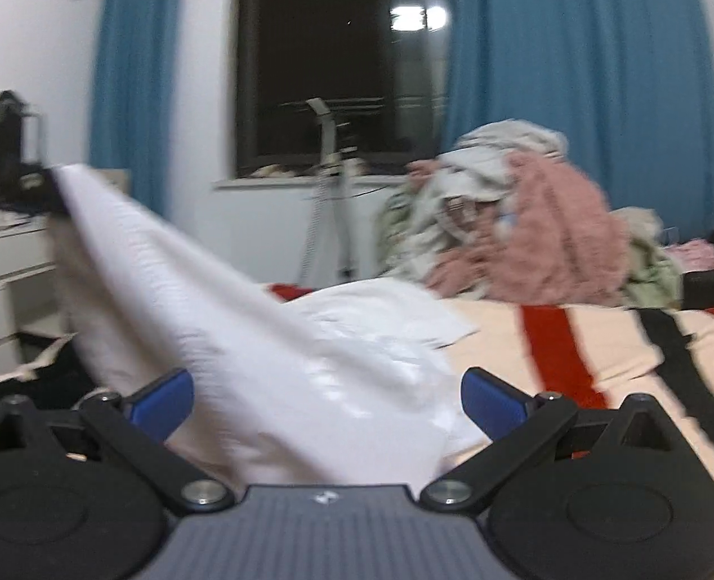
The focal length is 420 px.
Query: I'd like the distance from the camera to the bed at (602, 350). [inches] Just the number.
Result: 19.8
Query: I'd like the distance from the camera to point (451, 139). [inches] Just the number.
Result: 62.0
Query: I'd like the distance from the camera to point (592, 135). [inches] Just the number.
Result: 59.6
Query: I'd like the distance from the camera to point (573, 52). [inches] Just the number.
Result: 55.9
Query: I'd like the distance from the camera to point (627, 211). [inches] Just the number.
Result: 55.7
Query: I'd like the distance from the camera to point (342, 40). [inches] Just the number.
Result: 67.1
